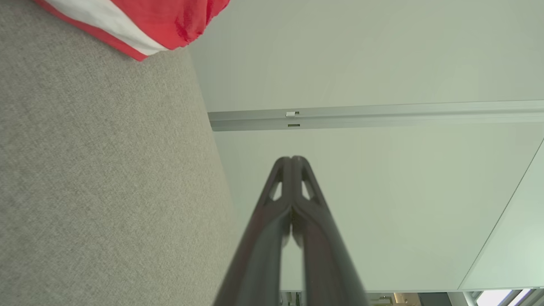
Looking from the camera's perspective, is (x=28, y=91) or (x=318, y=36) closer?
(x=28, y=91)

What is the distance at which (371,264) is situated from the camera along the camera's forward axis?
1.163 m

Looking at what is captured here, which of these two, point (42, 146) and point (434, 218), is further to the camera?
point (434, 218)

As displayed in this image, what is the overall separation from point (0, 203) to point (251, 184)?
810mm

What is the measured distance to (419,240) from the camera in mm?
1038

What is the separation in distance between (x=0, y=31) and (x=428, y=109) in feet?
2.559

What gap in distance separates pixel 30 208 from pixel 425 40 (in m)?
0.711

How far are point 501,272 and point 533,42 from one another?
100.3 centimetres

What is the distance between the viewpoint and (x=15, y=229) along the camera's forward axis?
13.8 cm

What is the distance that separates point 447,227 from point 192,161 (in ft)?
3.319

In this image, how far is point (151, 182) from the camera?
248 millimetres

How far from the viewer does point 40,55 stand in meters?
0.149

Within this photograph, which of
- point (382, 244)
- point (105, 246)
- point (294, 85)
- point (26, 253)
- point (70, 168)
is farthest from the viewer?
point (382, 244)

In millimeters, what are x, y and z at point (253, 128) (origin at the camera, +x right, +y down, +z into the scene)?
(-51, -72, 791)

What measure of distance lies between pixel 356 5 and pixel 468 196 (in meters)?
0.722

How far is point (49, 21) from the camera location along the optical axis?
0.503 ft

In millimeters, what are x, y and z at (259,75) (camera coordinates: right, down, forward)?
(-31, -196, 692)

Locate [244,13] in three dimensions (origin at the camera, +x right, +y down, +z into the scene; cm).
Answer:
(-6.0, -30.9, 60.6)

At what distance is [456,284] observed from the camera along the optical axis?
1.191 m

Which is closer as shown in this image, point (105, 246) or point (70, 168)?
point (70, 168)

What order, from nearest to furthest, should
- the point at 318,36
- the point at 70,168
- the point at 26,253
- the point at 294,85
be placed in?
1. the point at 26,253
2. the point at 70,168
3. the point at 318,36
4. the point at 294,85

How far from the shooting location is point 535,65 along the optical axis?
0.596 m

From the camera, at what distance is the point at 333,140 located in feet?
2.607
